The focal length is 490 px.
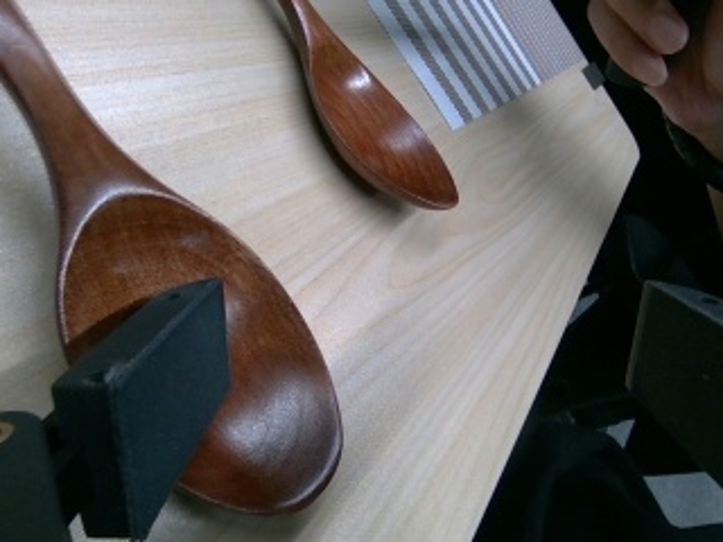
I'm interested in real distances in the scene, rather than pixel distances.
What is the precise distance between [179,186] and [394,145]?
72 mm

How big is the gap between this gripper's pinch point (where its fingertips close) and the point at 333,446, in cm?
3.8

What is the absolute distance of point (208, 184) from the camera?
12.3cm

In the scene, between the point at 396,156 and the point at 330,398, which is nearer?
the point at 330,398

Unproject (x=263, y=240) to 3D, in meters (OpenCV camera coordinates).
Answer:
(-0.025, -0.008, 0.127)

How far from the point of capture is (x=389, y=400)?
0.434ft

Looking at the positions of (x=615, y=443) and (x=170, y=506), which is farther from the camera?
(x=615, y=443)

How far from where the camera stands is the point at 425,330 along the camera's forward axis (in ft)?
0.50

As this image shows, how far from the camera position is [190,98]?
0.13m

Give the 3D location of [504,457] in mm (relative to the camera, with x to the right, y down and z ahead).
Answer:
(46, 59, 153)

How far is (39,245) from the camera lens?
91 mm

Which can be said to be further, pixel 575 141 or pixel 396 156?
pixel 575 141

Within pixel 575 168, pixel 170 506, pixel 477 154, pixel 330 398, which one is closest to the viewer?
pixel 170 506

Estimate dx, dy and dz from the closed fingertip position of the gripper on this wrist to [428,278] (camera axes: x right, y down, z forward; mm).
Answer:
(7, -5, 51)

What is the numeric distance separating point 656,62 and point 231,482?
223mm

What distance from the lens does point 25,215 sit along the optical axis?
0.09 metres

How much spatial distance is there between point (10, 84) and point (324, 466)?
0.09 m

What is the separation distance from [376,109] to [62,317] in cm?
11.5

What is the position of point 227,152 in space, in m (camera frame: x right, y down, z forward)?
(-0.035, -0.031, 0.130)

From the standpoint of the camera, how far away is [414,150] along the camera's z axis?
0.541ft

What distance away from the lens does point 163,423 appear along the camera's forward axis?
0.07 metres

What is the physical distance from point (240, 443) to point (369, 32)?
17.3 cm

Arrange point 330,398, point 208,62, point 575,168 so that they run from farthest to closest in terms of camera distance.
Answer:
point 575,168 → point 208,62 → point 330,398

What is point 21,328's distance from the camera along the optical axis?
87 millimetres

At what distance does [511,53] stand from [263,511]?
309 mm

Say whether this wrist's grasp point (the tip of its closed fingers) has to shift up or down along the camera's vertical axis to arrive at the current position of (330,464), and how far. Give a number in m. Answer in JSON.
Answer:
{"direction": "down", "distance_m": 0.030}

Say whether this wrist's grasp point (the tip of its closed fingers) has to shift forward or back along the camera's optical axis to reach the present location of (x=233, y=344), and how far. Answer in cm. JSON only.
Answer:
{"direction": "back", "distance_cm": 1.8}
